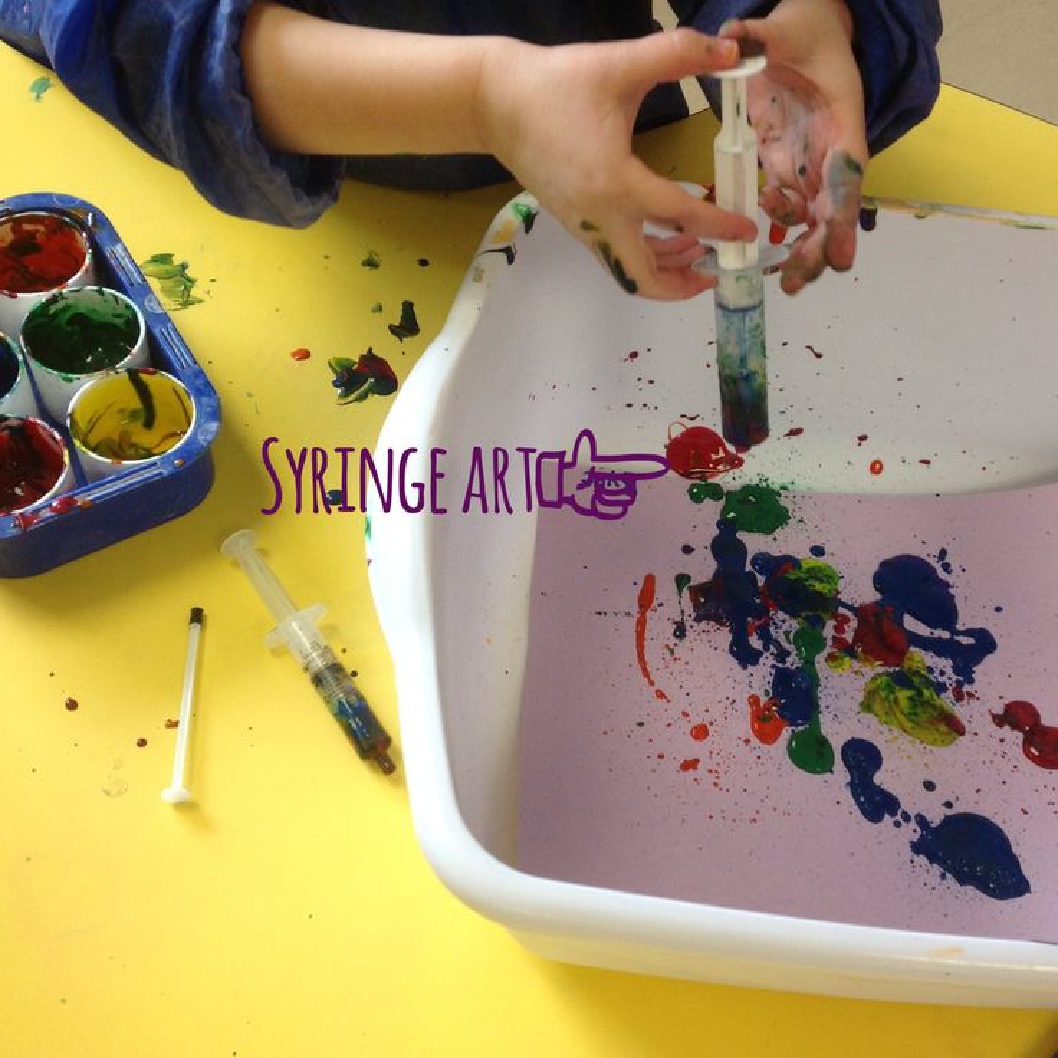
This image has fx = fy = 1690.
What's the depth to the spot at column 592, row 715?
[A] 38 centimetres
[B] 78 centimetres
[B]
Say how far the spot at column 799, row 417 is from the spot at column 140, row 613.
[A] 34 centimetres
[B] 16 centimetres
[A]
Estimate the camera's range to the paint cup near column 81, row 341.
[A] 54 centimetres
[B] 165 centimetres
[C] 114 centimetres
[D] 78 centimetres
[D]
